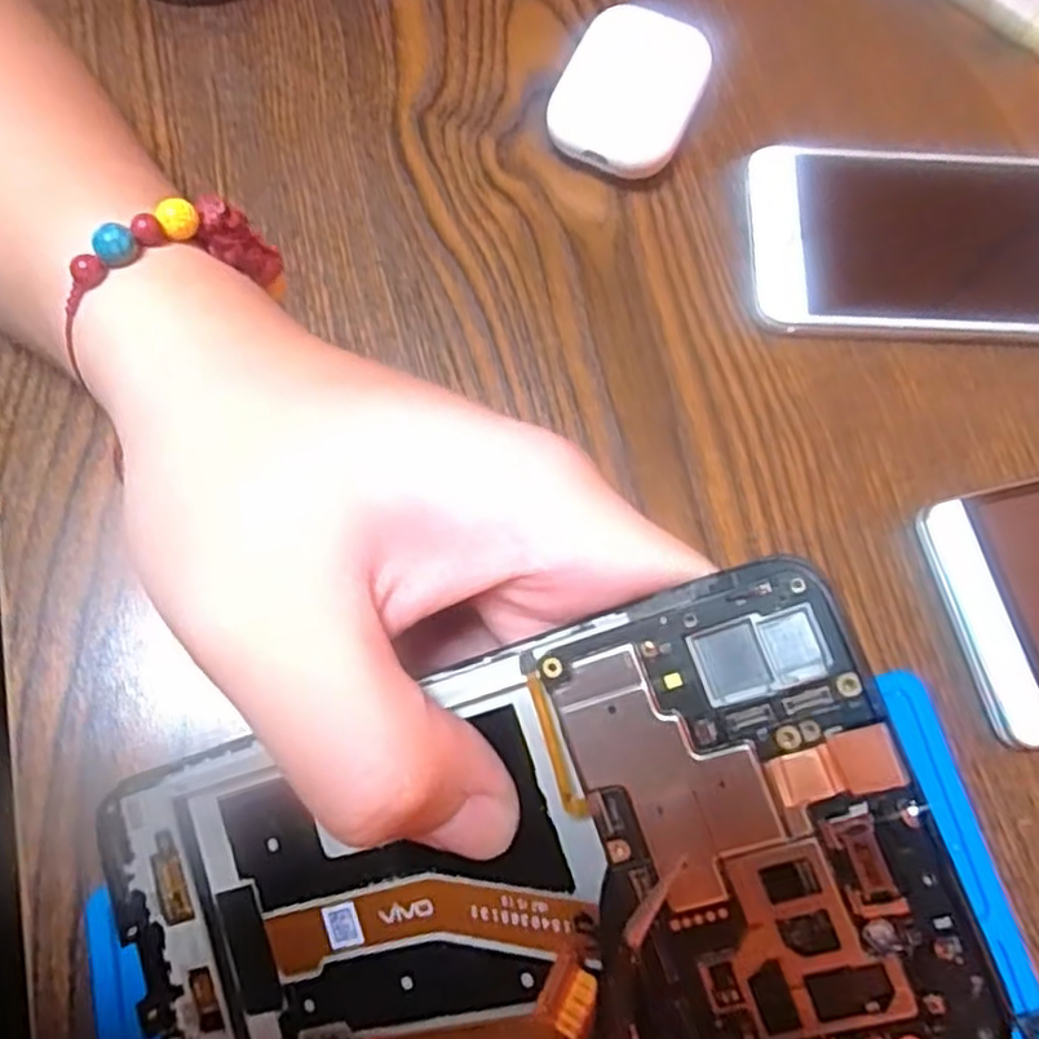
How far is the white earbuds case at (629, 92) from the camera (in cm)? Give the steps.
Opposite edges: (664, 13), (593, 168)
Actual span ≈ 5.8 cm
Span in pixels = sqrt((664 - 593)^2 + (168 - 13)^2) = 170 px
Focal length ≈ 830 px
Distance from the camera = focal length * actual span / span in pixels = 830 * 5.8 / 170 = 28.3 cm
